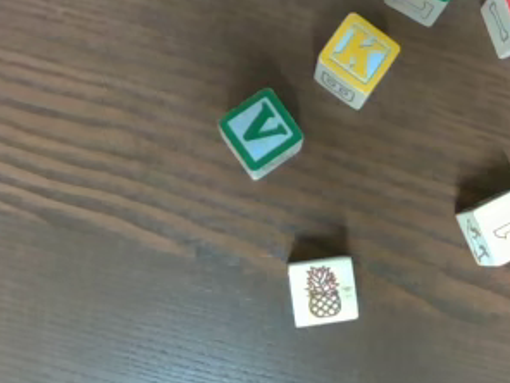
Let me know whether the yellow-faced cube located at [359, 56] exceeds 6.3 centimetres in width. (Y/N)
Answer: N
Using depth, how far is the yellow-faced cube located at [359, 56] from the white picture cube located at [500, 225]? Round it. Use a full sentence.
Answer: Going straight from the yellow-faced cube located at [359, 56] to the white picture cube located at [500, 225] covers 11 centimetres.
